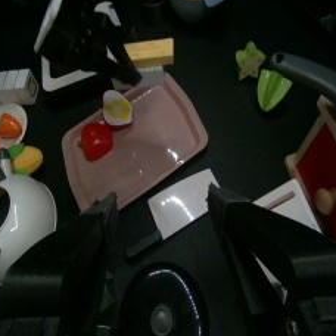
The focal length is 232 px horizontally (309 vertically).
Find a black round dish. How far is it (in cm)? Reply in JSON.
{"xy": [162, 316], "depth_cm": 27.4}
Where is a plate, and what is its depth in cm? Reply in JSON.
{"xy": [147, 139], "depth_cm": 39.2}
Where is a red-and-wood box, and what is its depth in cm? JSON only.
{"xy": [324, 168], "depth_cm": 28.5}
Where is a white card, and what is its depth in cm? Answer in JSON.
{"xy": [192, 208], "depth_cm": 34.0}
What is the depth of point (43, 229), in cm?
32.0
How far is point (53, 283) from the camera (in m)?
0.070
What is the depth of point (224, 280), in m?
0.300
